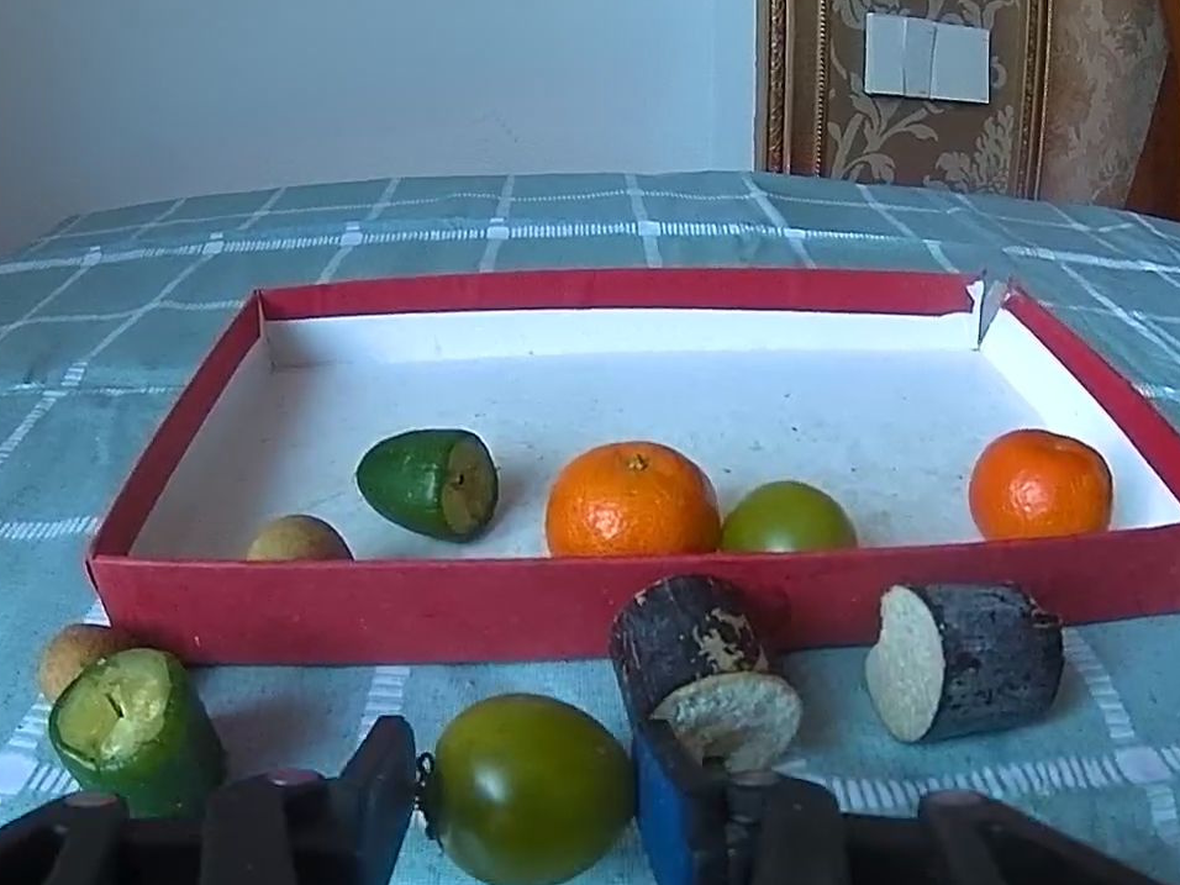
(1) Is the round green tomato @ <530, 793> more than 6cm in width?
Solution: no
(2) Would you say the round green tomato @ <530, 793> is farther from the viewer than the small pale fruit @ <296, 537>, or closer to the viewer?
Solution: closer
(3) To reach the round green tomato @ <530, 793>, which way would the small pale fruit @ <296, 537> need to slide across the image, right or left?
Solution: right
